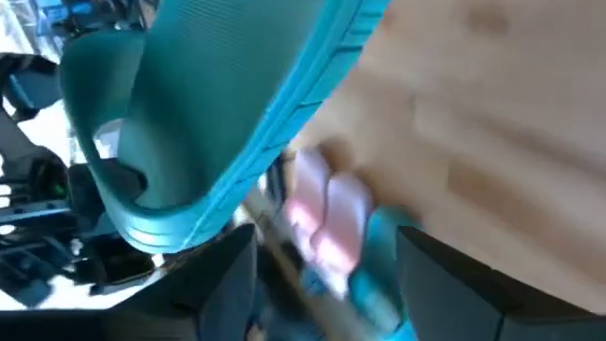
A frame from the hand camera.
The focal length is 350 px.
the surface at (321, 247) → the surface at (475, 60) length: 390 mm.
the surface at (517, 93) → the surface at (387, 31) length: 134 mm.
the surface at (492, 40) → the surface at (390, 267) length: 270 mm.
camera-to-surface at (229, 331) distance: 73 mm.
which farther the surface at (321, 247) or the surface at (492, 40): The surface at (321, 247).
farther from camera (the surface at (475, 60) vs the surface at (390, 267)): The surface at (390, 267).
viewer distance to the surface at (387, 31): 324 mm.
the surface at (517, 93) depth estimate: 235 mm.
